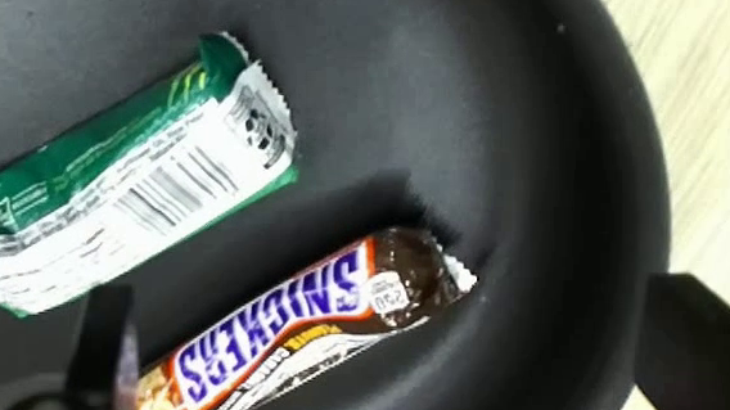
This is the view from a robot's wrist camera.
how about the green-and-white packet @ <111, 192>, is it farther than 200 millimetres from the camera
Yes.
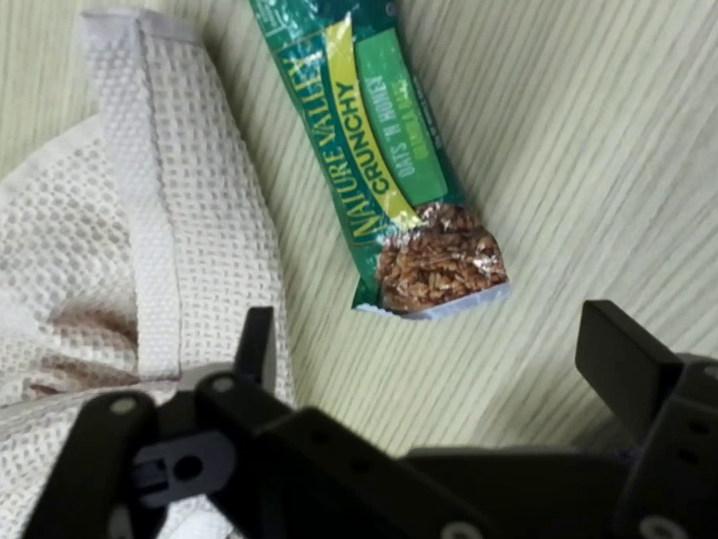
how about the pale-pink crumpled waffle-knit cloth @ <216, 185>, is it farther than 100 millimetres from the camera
Yes.
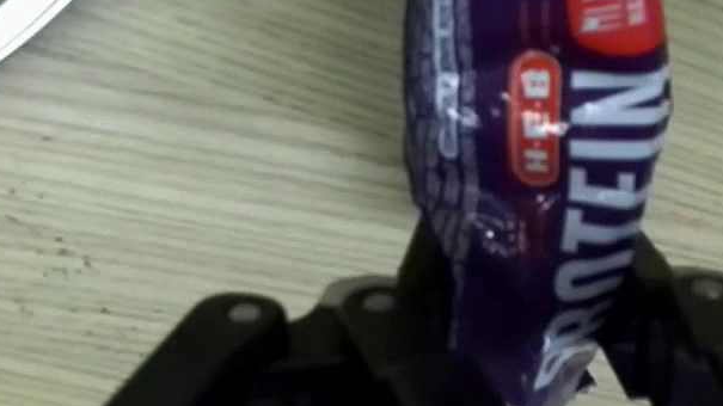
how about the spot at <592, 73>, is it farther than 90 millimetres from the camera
Yes.
